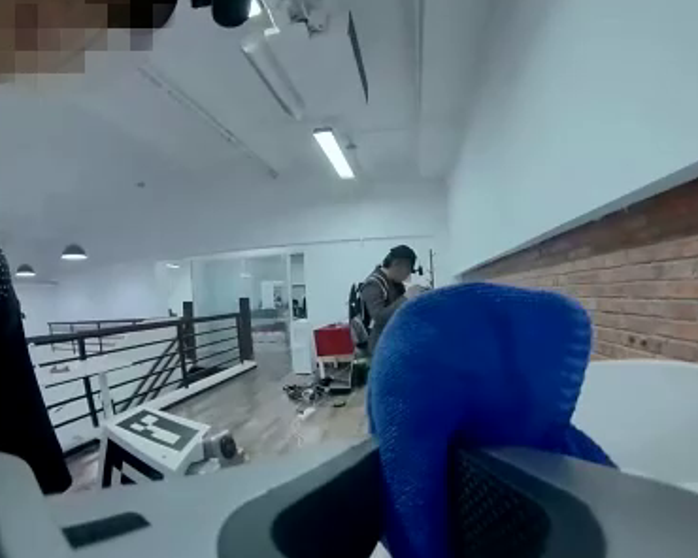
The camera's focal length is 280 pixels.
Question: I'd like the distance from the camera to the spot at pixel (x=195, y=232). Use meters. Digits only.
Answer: 5.1

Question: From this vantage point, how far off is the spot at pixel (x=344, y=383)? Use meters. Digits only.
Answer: 3.6

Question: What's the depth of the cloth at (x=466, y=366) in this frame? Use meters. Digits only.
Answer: 0.1

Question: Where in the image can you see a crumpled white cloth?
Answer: not in frame

